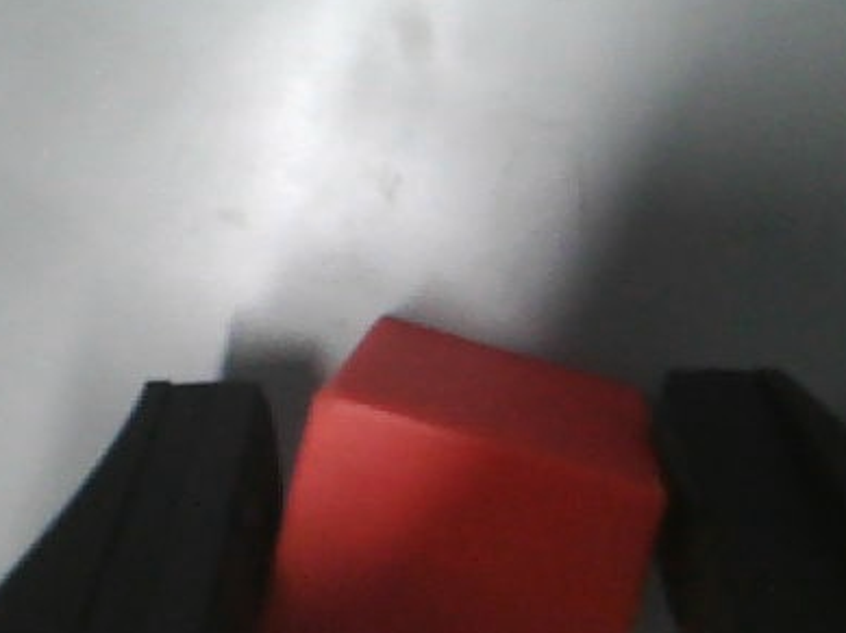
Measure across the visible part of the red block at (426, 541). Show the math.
True size ≈ 3.4 cm
Endpoints: (288, 509), (638, 590)
Apparent size = √((638 − 288)² + (590 − 509)²) = 359 px
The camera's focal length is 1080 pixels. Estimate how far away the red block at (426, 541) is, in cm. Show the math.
Depth = focal length × true size / apparent size = 1080 × 3.4 / 359 = 10.2 cm
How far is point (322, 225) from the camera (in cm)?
13.9
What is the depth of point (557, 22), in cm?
13.9
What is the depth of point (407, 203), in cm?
13.8
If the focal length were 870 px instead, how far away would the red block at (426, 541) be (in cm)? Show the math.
Depth = focal length × true size / apparent size = 870 × 3.4 / 359 = 8.2 cm
